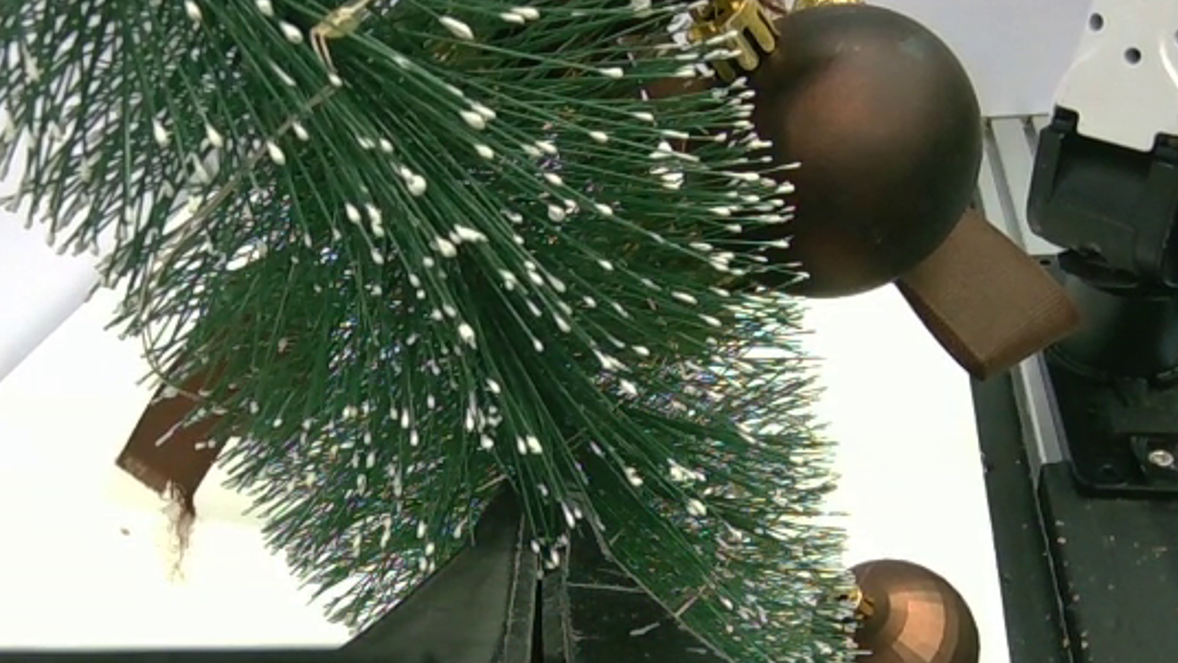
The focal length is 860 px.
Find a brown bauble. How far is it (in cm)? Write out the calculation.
Position in the image: (865, 102)
Edges: (857, 5), (878, 283)
Apparent size = √((878 - 857)² + (283 - 5)²) = 279 px
True size ≈ 4.6 cm
Distance = focal length × true size / apparent size = 860 × 4.6 / 279 = 14.2 cm
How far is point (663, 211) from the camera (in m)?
0.115
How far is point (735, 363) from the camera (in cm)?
13.7
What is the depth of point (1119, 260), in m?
0.391
